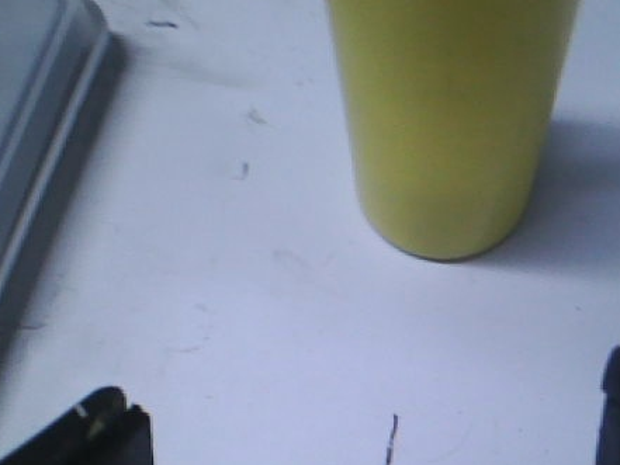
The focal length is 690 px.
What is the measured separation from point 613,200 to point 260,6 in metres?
0.173

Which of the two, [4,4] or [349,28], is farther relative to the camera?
[4,4]

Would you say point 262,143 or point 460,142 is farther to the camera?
point 262,143

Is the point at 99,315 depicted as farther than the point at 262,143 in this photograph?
No

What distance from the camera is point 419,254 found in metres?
0.245

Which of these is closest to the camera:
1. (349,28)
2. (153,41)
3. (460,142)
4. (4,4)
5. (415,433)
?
(349,28)

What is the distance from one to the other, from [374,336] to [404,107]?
90mm

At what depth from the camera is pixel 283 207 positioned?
10.38 inches

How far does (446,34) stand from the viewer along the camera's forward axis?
14.7 centimetres

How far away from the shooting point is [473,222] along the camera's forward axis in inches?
8.74

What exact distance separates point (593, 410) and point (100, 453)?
0.167 meters

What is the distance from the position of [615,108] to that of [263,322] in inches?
6.25

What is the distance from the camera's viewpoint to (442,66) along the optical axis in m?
0.157

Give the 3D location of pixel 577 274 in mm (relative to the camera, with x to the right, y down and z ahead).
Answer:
(93, 15, 236)

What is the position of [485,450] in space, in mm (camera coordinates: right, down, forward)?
(55, 68, 213)

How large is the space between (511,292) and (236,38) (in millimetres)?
163

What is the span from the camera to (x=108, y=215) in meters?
0.272

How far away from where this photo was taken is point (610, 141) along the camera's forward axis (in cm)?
25.9

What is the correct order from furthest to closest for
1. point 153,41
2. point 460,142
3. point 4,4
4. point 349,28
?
point 153,41, point 4,4, point 460,142, point 349,28

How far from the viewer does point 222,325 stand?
0.802 feet

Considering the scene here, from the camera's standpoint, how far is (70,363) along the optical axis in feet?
0.805

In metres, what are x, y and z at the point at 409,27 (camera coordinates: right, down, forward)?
(0.022, -0.044, 0.149)

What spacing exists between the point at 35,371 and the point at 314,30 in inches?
6.94
